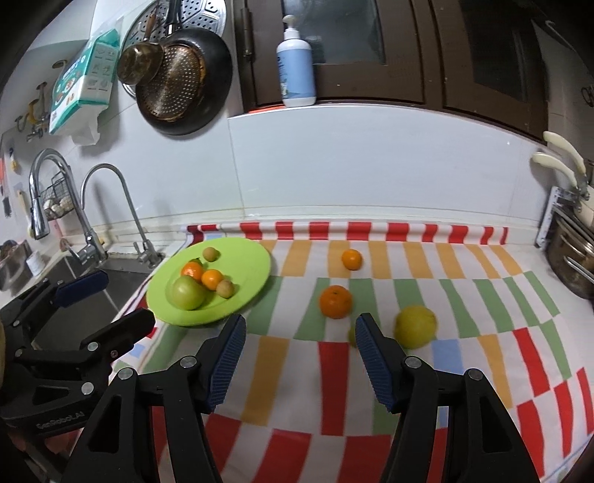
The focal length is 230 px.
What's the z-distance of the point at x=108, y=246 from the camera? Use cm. 54.4 centimeters
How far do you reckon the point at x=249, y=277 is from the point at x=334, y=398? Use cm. 22.1 centimeters
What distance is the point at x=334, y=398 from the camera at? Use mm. 192 millimeters
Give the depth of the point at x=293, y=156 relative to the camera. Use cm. 37.8 centimeters
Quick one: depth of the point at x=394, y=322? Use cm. 26.2 centimeters
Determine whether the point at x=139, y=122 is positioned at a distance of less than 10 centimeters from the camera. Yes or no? no
